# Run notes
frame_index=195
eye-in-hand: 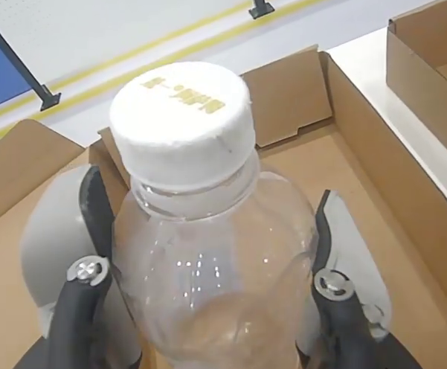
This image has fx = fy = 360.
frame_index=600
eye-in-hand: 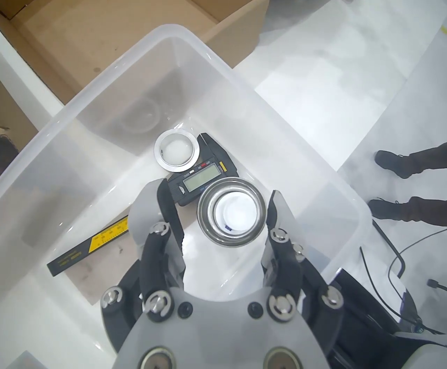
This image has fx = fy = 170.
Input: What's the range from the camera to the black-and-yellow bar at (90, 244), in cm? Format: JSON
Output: {"answer_cm": 17.5}
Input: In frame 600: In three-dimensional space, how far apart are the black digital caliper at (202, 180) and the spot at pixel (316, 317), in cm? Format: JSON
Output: {"answer_cm": 14.5}
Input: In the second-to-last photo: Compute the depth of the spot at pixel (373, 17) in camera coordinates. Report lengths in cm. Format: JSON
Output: {"answer_cm": 185.6}
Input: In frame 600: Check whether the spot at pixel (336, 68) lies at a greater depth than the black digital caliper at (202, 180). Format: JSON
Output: {"answer": true}
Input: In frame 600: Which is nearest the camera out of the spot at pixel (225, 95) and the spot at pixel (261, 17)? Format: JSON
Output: {"answer": "spot at pixel (225, 95)"}
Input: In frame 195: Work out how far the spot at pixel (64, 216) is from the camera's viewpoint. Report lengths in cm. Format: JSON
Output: {"answer_cm": 10.7}
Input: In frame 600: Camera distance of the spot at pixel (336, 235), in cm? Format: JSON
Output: {"answer_cm": 11.8}
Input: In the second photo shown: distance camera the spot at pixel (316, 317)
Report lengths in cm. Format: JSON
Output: {"answer_cm": 6.3}
